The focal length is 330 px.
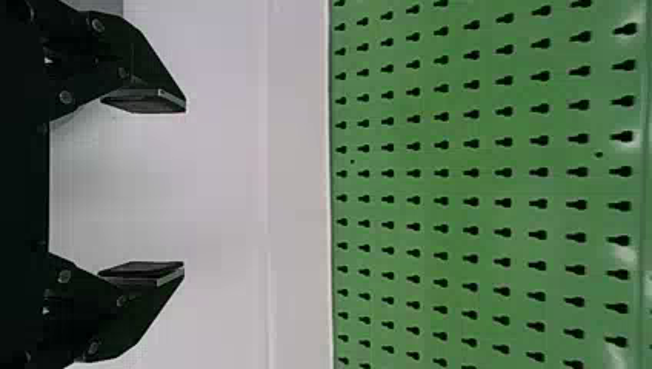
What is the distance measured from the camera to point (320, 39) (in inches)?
26.68

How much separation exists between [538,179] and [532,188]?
17 mm

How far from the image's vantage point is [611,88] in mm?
473

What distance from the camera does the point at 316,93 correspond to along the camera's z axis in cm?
65.5

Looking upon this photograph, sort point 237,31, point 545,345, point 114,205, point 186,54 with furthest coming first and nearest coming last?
point 545,345 → point 237,31 → point 186,54 → point 114,205

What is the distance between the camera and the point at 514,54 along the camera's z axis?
1.740ft

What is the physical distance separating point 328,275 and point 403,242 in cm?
17.7

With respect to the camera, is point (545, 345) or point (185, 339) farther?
point (545, 345)

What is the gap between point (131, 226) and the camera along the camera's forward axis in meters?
0.336

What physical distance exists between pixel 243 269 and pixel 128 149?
0.745 feet

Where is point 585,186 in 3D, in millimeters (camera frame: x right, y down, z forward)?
(386, -1, 492)

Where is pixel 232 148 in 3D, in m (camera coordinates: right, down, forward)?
(-0.130, -0.054, 0.456)

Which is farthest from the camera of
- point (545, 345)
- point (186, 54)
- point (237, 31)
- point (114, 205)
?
point (545, 345)

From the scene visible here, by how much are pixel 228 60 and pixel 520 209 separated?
19.70 inches

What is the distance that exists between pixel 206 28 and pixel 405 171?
0.401 metres

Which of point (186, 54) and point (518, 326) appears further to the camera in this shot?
point (518, 326)

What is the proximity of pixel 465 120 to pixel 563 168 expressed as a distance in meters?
0.165

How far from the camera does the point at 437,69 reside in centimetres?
58.9

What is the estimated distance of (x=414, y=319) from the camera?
623 millimetres

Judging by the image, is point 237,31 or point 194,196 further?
point 237,31

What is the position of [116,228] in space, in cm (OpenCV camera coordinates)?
(-20.8, 4.0, 32.3)

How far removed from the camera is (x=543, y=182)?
517mm

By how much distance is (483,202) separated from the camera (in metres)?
0.560
